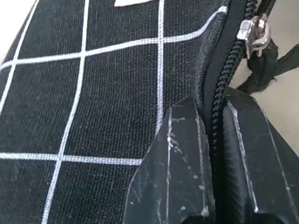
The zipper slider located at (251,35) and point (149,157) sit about 5 cm from each other.
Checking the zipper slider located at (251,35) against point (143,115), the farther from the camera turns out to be point (143,115).
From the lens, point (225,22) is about 9 cm away.
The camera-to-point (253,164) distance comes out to 6 cm.
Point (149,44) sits 12 cm from the camera.
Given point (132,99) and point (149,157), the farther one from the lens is point (132,99).
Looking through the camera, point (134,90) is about 12 cm away.
